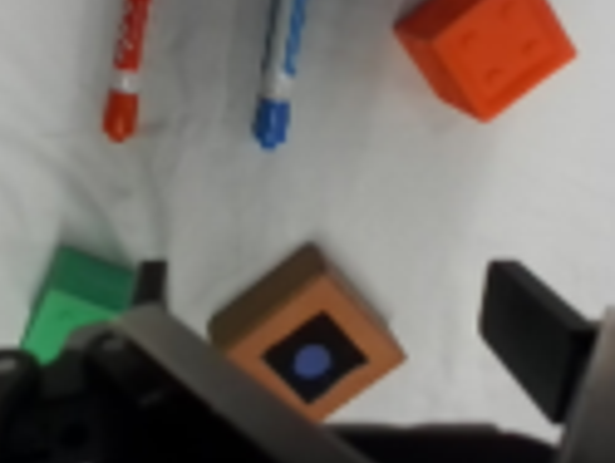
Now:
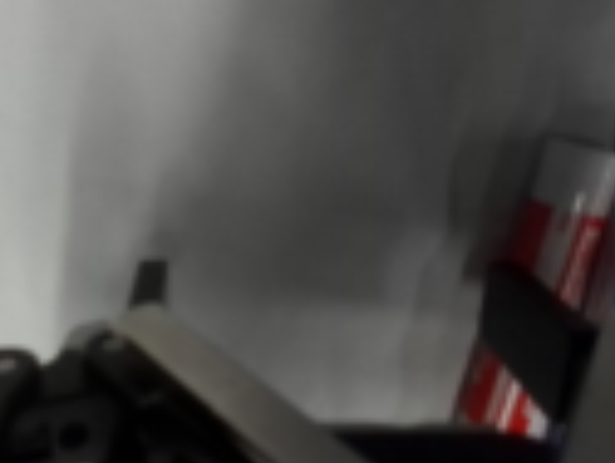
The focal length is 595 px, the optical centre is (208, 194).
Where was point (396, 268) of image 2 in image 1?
[210, 10]
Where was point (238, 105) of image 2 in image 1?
out of view
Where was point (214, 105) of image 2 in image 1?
out of view
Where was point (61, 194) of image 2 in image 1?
out of view
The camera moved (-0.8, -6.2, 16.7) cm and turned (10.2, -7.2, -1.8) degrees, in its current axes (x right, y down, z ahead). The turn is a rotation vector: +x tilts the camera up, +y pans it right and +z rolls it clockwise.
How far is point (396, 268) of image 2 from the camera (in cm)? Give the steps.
Match in image 1: (210, 10)
Lens distortion: small
Without the rotation = (210, 10) rotated by (-10.2, 7.2, 1.8) degrees = (288, 121)
Parallax in y = 121 - 268 = -147 px
Pixels from centre = 121 - 194 = -73 px
Depth = (focal length × move down - pixels from centre × move ahead) / parallax = (595 × (-6.2) - (-73) × 16.7) / (-147) = (-3689 - (-1219.1)) / (-147) = -2469.9 / (-147) = 16.8 cm
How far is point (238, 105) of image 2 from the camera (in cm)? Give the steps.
Match in image 1: out of view, so can't triangulate
Depth ≈ 16.2 cm
